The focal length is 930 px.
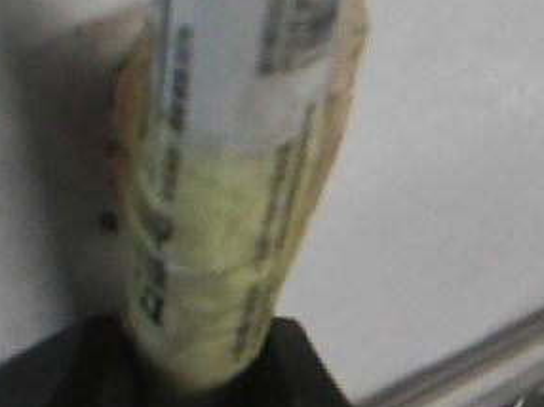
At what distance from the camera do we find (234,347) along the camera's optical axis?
9.8 cm

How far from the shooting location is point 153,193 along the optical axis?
0.082 meters

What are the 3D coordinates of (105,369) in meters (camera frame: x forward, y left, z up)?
(0.097, 0.017, -0.017)

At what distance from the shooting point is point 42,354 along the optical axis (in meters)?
0.118

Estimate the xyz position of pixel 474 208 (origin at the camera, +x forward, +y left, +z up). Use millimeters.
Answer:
(166, -35, -1)

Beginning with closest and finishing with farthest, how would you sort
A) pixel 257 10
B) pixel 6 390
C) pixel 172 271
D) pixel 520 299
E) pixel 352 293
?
pixel 257 10 < pixel 172 271 < pixel 6 390 < pixel 352 293 < pixel 520 299

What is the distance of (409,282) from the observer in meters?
0.164

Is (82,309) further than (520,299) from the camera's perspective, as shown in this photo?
No

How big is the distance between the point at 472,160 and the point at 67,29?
82mm

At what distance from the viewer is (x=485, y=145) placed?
0.159 metres

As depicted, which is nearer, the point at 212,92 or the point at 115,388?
the point at 212,92

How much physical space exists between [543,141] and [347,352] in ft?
0.166

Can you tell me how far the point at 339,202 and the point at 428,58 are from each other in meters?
0.025

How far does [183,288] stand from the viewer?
0.089 metres

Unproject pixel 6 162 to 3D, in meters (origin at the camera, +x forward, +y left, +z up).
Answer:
(0.102, 0.029, 0.004)

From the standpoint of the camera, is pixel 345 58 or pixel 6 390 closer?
pixel 345 58

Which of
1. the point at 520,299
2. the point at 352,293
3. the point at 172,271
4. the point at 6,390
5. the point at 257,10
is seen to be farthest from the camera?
the point at 520,299

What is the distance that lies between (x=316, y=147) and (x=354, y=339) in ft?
0.270

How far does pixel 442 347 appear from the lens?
17.9 cm

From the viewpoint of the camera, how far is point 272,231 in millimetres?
85

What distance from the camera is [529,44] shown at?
0.153 m

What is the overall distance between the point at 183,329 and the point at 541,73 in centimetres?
9.0

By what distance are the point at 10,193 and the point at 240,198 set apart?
0.118 ft
